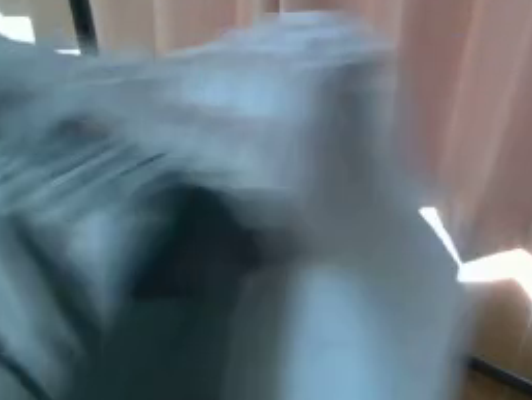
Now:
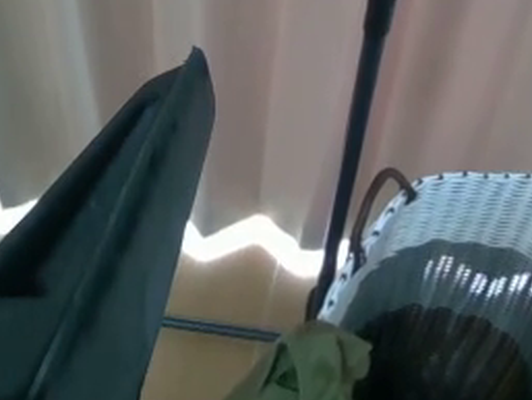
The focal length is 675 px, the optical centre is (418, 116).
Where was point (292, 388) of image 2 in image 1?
out of view
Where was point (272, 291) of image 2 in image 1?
[525, 337]
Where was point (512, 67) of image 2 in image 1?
out of view
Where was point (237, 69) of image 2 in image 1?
out of view
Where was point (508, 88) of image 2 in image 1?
out of view
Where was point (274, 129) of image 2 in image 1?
out of view
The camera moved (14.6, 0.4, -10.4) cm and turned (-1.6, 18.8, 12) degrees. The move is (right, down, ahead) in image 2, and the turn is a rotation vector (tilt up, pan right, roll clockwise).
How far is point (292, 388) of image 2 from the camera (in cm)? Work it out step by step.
In image 1: out of view, so can't triangulate
Depth ~ 60.8 cm
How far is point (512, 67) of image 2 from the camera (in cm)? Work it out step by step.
In image 1: out of view, so can't triangulate
Depth ~ 107.2 cm
